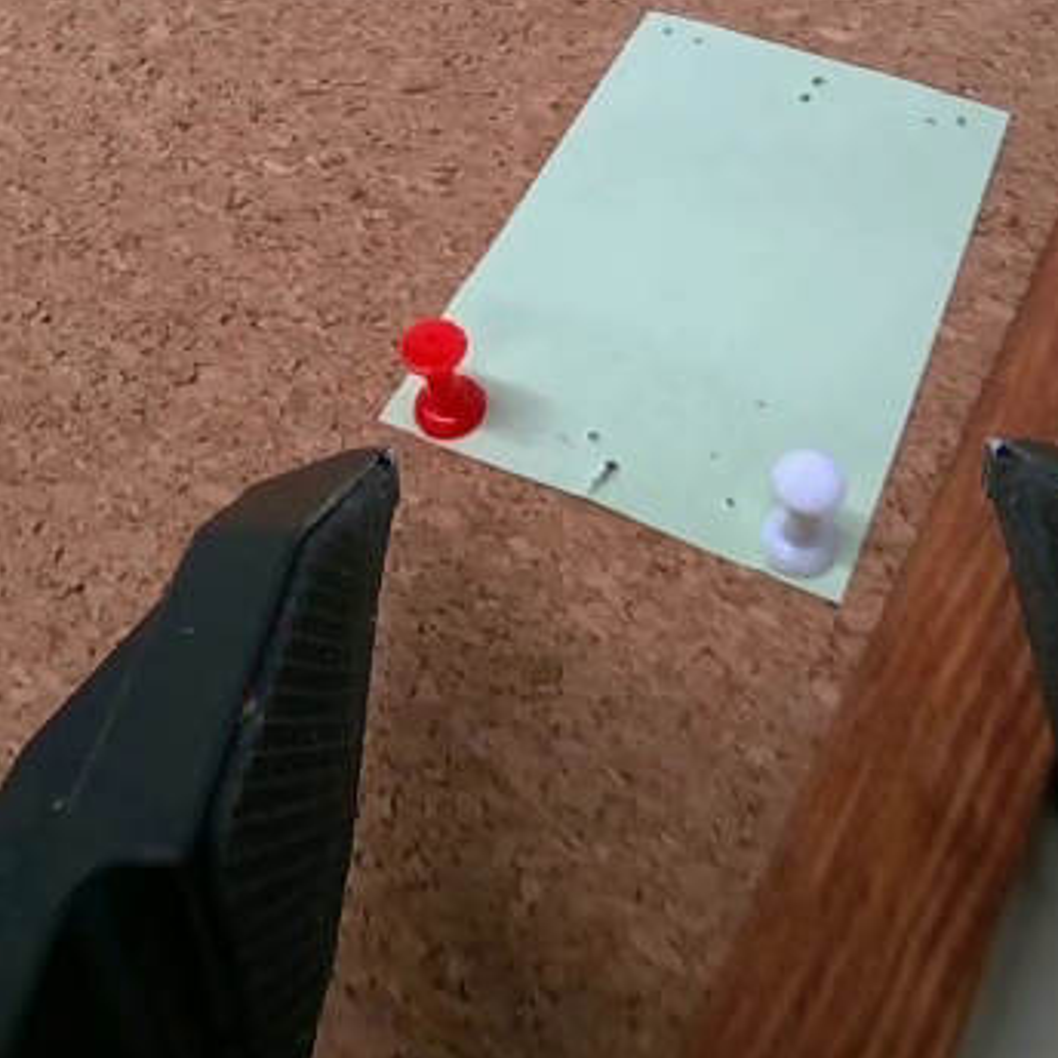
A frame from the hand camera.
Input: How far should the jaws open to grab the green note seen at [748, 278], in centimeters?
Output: The green note seen at [748, 278]: about 4.9 centimeters.
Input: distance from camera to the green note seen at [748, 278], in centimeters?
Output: It's 13.8 centimeters away.
